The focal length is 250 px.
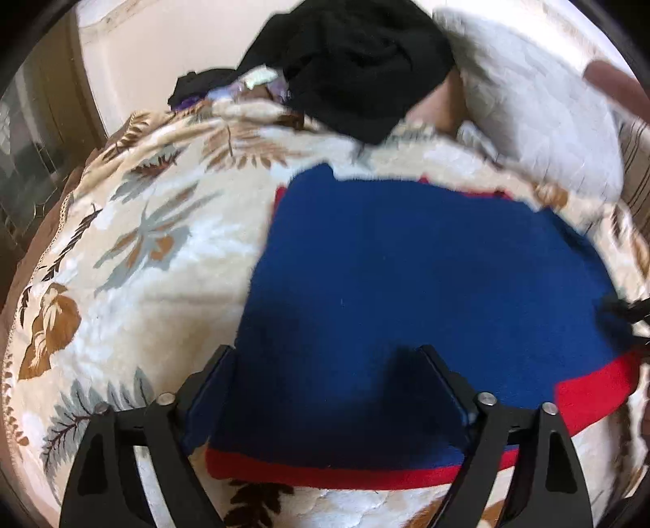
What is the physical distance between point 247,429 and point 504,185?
16.06 inches

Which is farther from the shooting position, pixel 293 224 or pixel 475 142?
pixel 475 142

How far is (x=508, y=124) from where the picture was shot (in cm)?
24.7

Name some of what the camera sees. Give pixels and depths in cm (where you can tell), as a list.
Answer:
- grey quilted pillow (536, 113)
- leaf-patterned blanket (154, 243): 19.6 cm

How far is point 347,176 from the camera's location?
265 mm

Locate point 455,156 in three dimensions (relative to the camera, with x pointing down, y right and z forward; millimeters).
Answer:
(-189, 202, 311)

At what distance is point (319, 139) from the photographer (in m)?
0.32

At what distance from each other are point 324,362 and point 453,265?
0.12m

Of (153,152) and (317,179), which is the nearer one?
(317,179)

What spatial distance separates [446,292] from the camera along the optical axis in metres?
0.15

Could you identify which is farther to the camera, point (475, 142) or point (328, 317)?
point (475, 142)

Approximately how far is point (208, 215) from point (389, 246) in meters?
0.16

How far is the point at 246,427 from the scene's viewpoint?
0.325 ft

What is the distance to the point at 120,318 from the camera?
14.4 cm

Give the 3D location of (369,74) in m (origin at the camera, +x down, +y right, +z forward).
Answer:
(-0.327, 0.073, 0.293)

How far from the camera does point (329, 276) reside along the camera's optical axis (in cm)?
15.3

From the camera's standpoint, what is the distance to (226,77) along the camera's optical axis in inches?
17.96

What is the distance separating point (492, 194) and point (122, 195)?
0.50m
